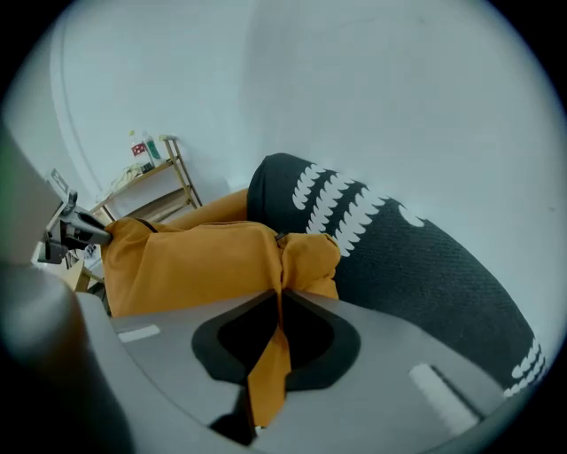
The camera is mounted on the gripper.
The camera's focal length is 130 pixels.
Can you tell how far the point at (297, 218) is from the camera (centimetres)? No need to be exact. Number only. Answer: 31
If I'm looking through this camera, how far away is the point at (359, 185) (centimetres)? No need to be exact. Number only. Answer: 21
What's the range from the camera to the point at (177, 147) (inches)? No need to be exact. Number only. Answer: 25
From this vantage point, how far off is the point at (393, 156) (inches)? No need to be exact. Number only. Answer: 6
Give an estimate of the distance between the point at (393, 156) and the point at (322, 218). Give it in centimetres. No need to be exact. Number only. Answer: 16
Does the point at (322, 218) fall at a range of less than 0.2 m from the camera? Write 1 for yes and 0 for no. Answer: 0
